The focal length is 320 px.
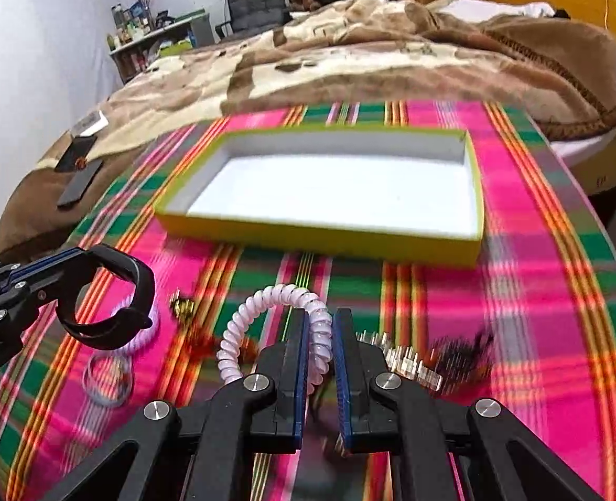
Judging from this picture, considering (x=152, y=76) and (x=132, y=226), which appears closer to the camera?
(x=132, y=226)

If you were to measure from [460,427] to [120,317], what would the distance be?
5.50 inches

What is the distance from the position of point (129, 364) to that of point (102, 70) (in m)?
2.486

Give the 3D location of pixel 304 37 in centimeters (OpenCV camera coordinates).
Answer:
(-1.8, -84.1, 107.9)

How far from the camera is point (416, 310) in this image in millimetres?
198

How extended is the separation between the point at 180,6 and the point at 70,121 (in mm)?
1358

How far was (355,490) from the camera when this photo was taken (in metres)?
0.131

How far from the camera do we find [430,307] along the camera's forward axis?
19.7 centimetres

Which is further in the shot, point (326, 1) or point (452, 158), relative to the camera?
point (326, 1)

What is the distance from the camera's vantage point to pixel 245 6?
192.9 cm

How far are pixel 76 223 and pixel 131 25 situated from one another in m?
2.361

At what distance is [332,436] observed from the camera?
0.155 m

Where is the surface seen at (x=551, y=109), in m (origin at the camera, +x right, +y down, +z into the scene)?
(0.502, -0.287, 0.477)

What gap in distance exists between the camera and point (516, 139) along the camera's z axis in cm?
31.1

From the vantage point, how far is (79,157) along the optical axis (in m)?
0.670

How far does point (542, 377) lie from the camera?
0.145 metres

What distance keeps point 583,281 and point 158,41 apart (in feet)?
9.045

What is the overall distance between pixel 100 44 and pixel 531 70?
2.618m

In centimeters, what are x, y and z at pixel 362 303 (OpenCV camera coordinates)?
(3.6, 3.5, 21.1)

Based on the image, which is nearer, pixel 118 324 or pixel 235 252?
pixel 118 324

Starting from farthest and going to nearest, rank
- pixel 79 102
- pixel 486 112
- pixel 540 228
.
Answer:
pixel 79 102, pixel 486 112, pixel 540 228

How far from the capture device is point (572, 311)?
16.4 cm

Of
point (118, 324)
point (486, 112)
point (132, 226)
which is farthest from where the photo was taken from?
point (486, 112)
